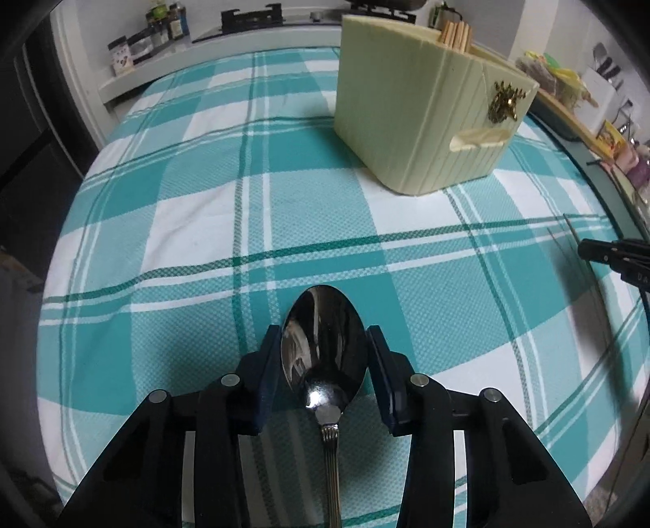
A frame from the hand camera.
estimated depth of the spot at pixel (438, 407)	2.4 in.
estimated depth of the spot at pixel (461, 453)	4.0 in.
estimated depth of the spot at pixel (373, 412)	4.6 in.
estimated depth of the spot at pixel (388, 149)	6.6 in.
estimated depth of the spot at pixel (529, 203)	8.0 in.
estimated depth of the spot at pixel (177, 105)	10.9 in.
